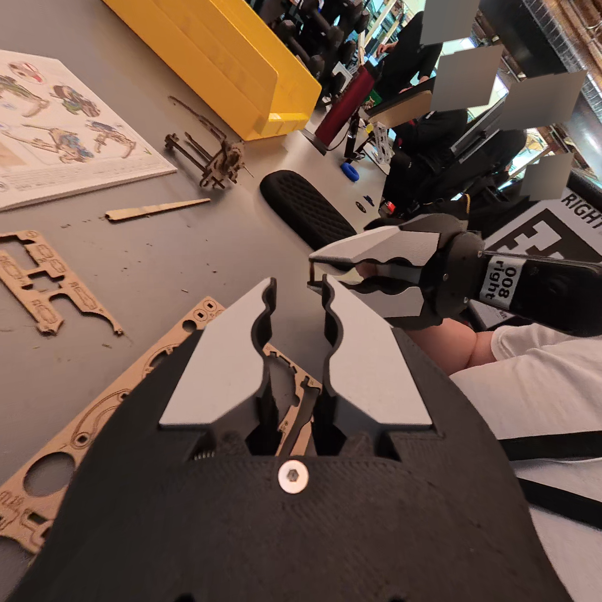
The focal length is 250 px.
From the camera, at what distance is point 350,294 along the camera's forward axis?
11.4 centimetres

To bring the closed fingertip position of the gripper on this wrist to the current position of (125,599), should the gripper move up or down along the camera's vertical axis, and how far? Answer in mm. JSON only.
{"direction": "down", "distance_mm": 58}

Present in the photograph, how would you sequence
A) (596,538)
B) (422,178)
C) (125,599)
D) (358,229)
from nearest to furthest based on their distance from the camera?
(125,599) < (596,538) < (358,229) < (422,178)

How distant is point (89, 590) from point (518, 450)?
30.1 cm

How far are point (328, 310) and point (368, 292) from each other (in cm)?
7.6

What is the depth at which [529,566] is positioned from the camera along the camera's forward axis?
4.2 centimetres

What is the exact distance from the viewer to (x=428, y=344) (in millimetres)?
354

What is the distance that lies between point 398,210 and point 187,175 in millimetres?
1845

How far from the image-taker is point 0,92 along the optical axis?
0.189 meters

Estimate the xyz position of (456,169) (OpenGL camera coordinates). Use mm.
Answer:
(997, 842, -1614)

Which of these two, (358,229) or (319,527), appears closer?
(319,527)

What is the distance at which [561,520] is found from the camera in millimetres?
182

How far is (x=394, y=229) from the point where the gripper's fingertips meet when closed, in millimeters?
74

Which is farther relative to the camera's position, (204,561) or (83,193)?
(83,193)

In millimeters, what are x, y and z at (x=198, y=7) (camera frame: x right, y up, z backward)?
(-127, 364, -313)

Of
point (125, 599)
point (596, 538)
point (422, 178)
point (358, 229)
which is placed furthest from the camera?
point (422, 178)

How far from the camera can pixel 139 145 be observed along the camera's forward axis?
25.0cm

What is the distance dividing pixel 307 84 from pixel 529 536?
0.634 m

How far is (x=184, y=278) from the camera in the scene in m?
0.205

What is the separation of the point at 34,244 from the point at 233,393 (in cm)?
17.2

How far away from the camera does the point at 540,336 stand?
30.8cm

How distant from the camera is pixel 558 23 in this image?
3.643 meters

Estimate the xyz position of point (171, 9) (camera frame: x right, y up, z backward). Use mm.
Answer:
(-167, 377, -327)

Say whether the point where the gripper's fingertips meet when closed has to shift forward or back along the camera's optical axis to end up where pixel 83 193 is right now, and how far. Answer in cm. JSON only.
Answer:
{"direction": "forward", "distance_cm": 3.8}

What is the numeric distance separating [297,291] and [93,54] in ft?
1.143

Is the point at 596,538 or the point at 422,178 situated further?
the point at 422,178

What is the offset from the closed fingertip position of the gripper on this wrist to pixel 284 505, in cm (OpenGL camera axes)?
(-0.2, -5.2, 10.6)
